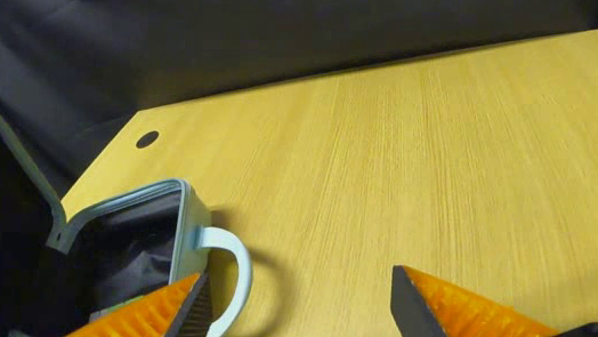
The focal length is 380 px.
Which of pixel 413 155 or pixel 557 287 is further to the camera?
pixel 413 155

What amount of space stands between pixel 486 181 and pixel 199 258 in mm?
329

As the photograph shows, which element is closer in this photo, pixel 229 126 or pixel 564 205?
pixel 564 205

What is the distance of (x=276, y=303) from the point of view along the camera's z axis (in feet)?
1.152

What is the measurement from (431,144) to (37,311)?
53.1cm

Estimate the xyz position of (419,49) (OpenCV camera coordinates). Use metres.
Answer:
(0.213, -0.230, 0.583)

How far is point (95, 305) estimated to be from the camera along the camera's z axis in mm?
384

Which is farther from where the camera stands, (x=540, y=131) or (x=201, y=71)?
(x=201, y=71)

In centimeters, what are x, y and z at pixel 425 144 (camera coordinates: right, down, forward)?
(16.1, -3.2, 44.6)

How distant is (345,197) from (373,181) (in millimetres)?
41

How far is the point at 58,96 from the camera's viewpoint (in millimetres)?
777

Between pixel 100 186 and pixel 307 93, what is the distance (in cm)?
44.4

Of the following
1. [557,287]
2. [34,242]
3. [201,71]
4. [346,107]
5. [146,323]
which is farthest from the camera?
[201,71]

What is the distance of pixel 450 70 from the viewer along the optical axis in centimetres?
54.4

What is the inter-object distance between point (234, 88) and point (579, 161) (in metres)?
0.617

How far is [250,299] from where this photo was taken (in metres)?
0.363

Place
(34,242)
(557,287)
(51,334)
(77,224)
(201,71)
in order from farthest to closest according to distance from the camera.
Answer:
1. (201,71)
2. (77,224)
3. (34,242)
4. (51,334)
5. (557,287)

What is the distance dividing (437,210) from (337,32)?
1.280 ft

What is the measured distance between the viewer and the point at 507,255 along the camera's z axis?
11.70 inches

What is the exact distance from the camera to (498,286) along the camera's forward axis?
0.918 feet

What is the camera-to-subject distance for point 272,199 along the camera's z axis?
1.536 feet

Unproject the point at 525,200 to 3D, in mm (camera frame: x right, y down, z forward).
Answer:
(236, 45, 330)

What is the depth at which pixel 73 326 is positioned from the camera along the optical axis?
1.105 ft
